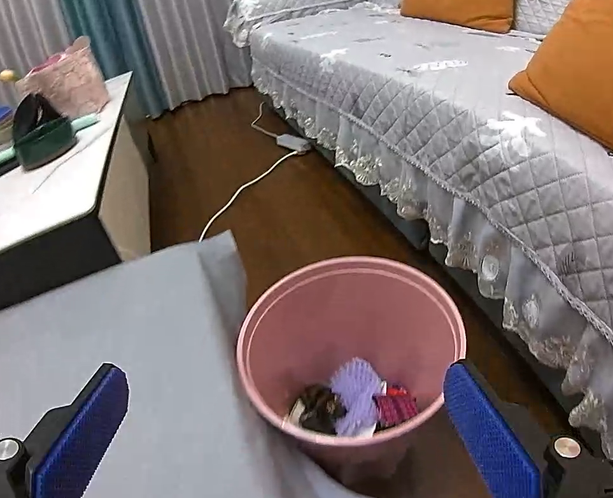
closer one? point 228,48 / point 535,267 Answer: point 535,267
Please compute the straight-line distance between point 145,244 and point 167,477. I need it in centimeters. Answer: 52.3
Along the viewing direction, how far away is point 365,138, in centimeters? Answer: 82.0
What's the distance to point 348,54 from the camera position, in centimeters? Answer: 83.4
